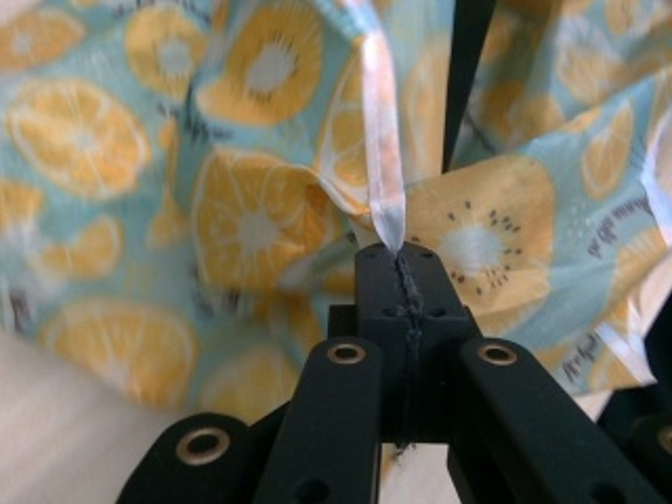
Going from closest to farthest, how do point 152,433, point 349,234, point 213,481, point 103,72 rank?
1. point 213,481
2. point 349,234
3. point 152,433
4. point 103,72

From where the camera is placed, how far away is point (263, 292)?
15.0 centimetres

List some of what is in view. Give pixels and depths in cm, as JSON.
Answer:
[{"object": "white hem", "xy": [389, 198], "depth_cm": 10.9}]

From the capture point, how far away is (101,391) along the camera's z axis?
16.6 centimetres

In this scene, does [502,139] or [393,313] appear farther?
[502,139]

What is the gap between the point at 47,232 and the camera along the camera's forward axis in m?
0.169

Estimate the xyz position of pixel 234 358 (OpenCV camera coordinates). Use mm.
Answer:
(-36, 37, 162)

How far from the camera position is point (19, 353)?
0.550 feet

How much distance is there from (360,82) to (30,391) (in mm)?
154

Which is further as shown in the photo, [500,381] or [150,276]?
[150,276]

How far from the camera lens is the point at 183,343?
0.547ft

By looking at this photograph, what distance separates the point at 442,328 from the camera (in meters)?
0.080

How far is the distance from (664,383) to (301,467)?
285mm

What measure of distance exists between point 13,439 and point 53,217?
7.8cm

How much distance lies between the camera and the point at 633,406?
0.821ft

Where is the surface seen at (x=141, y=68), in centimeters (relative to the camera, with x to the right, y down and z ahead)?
(-8.8, -8.4, 21.0)

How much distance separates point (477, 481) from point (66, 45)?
0.755 feet

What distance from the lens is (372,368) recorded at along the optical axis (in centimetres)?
6.9
